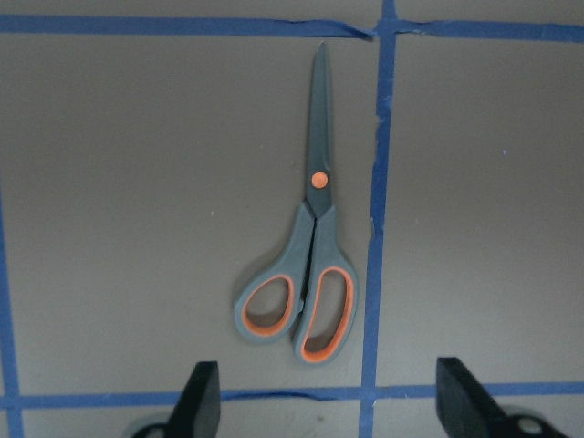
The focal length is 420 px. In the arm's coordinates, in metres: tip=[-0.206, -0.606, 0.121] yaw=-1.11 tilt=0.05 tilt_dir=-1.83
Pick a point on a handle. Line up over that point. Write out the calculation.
Handle: pixel (327, 257)
Spot straight below the gripper: (306, 285)
Offset right in the image ≈ 0.013 m
Offset up in the image ≈ 0.018 m
Image right, in the arm's axes = (cos(yaw), sin(yaw)) = (cos(-1.11), sin(-1.11)) = (0.445, -0.896)
Image up, in the arm's axes = (-sin(yaw), cos(yaw)) = (0.896, 0.445)
Move = offset right · image right + offset up · image up = 0.013 · (0.445, -0.896) + 0.018 · (0.896, 0.445) = (0.022, -0.004) m
New position = tip + move = (-0.206, -0.606) + (0.022, -0.004) = (-0.184, -0.610) m
Distance to move = √(0.022² + (-0.004)²) = 0.022 m
Lined up before moving (within 0.02 m)? 0.022 ≥ 0.02, so no
